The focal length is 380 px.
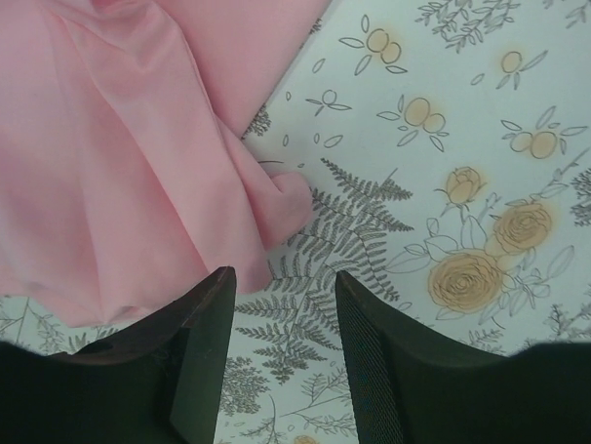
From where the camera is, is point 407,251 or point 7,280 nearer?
point 407,251

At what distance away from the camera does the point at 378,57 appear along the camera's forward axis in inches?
6.79

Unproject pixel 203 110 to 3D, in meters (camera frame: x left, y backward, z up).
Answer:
(0.042, -0.172, 0.050)

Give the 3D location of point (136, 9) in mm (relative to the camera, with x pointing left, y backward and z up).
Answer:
(66, -158, 89)

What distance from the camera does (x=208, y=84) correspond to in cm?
18.3

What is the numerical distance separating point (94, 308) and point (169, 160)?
0.09 meters

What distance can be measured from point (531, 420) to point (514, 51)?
0.17m

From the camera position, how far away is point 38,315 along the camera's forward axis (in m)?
0.26

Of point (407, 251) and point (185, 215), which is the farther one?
point (407, 251)

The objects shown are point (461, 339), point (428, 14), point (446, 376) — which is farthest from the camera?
point (461, 339)

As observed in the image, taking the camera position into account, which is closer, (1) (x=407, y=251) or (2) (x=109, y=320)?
(2) (x=109, y=320)

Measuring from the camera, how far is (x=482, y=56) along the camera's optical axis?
16.8cm

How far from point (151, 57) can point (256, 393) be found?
0.22m

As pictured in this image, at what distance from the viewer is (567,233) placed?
0.20 meters

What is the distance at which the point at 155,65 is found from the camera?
0.17 m

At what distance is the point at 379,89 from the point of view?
17.8 cm

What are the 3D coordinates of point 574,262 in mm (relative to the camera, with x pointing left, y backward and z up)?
(-147, -202, -22)

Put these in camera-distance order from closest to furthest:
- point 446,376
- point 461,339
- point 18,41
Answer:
point 446,376, point 18,41, point 461,339

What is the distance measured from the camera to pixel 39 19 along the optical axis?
17.9 centimetres

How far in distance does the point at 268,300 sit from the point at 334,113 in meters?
0.12

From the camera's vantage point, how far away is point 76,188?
209 mm

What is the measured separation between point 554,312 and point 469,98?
5.21 inches

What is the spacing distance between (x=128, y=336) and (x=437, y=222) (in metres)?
0.17
